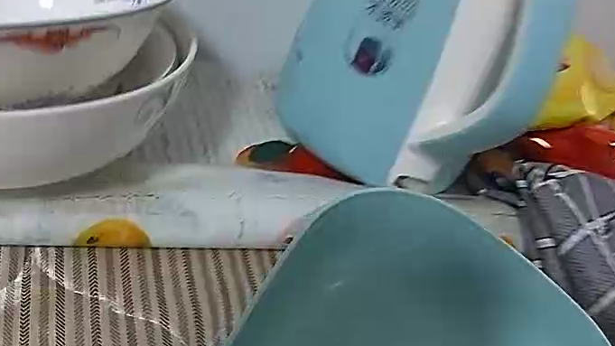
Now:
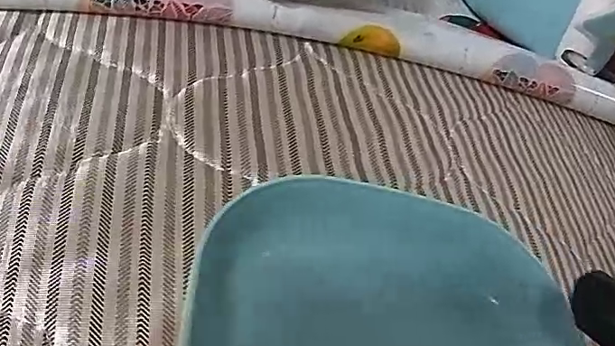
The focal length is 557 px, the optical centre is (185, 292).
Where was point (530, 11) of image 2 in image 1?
[352, 133]
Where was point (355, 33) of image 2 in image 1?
[87, 234]
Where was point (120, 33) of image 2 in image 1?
out of view
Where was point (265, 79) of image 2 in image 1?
out of view
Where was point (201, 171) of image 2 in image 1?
out of view
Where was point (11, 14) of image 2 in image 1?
out of view
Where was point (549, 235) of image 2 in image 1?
out of view
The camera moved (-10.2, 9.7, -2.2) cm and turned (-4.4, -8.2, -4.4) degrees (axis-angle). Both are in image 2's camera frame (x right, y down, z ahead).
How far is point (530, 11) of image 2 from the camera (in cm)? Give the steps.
In image 1: (352, 133)
Lens distortion: too large to triangulate
Depth by eye ≈ 31.5 cm
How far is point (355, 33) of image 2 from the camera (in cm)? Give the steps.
In image 1: (87, 234)
Lens distortion: too large to triangulate
Depth by eye ≈ 28.1 cm
